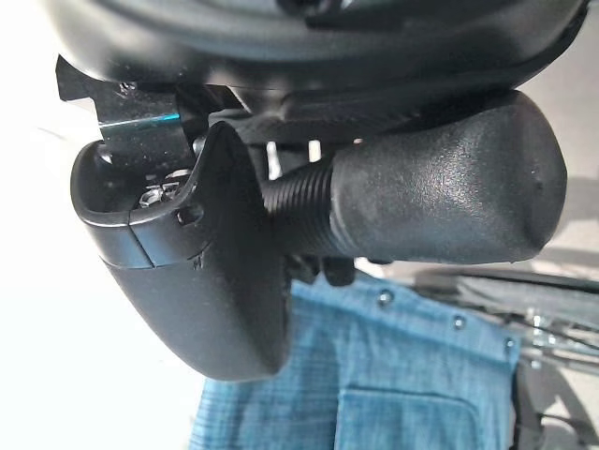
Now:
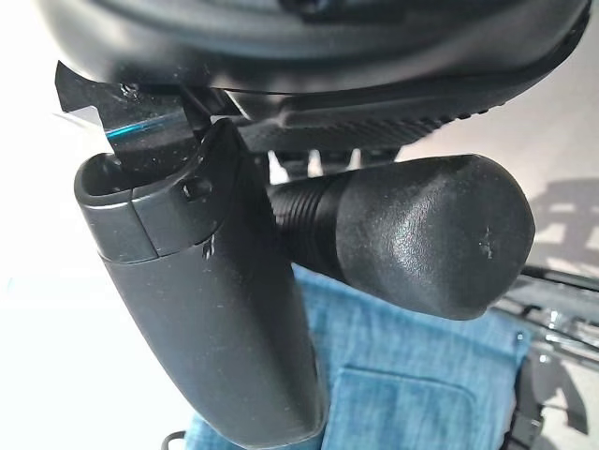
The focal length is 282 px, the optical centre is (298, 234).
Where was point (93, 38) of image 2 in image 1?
on the gripper
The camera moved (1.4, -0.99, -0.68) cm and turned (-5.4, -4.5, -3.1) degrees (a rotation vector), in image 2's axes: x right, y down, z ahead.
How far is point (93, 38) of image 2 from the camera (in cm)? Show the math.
In image 1: it moves with the camera, so can't triangulate
Depth by eye ≈ 4.4 cm
